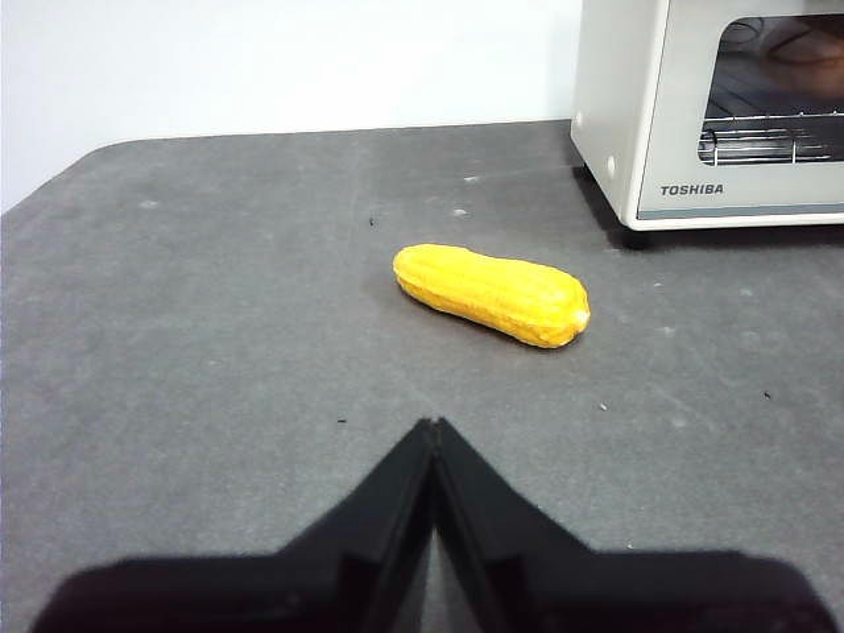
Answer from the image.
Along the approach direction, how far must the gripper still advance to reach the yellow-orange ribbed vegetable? The yellow-orange ribbed vegetable: 20.4 centimeters.
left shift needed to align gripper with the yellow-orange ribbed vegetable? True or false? false
